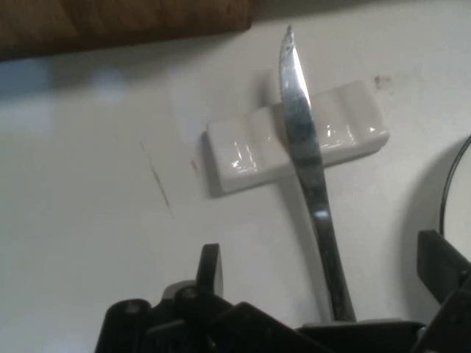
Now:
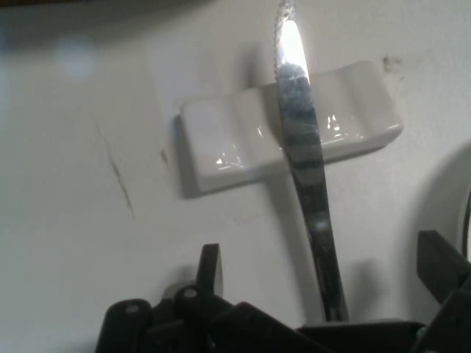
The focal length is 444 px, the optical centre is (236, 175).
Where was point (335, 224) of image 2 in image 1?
[335, 218]
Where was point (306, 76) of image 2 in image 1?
[306, 96]
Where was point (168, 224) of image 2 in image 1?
[199, 219]
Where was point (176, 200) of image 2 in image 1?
[205, 200]
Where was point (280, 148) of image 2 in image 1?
[287, 155]
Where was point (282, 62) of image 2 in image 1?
[286, 85]
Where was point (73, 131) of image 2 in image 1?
[121, 147]
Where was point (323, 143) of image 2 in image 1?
[322, 149]
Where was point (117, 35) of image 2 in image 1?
[154, 70]
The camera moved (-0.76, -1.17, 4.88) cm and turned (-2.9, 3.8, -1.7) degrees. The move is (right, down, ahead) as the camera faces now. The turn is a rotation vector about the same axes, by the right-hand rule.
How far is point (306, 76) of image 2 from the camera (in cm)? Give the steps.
Same point in image 1: (306, 96)
Lens distortion: small
With the camera's turn undone = (306, 96) rotated by (2.9, -3.8, 1.7) degrees = (279, 75)
Parallax in x = 279 - 306 = -27 px
Pixels from centre = 279 - 236 = 43 px
Depth = (focal length * move right - pixels from centre * move ahead) / parallax = (444 * (-0.76) - 43 * 4.88) / (-27) = (-337.44 - 209.84) / (-27) = -547.28 / (-27) = 20.3 cm
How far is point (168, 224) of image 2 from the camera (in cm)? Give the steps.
Same point in image 1: (199, 219)
Lens distortion: small
With the camera's turn undone = (199, 219) rotated by (2.9, -3.8, 1.7) degrees = (168, 195)
Parallax in y = 195 - 224 = -29 px
Pixels from centre = 195 - 175 = 20 px
Depth = (focal length * move down - pixels from centre * move ahead) / parallax = (444 * (-1.17) - 20 * 4.88) / (-29) = (-519.48 - 97.6) / (-29) = -617.08 / (-29) = 21.3 cm
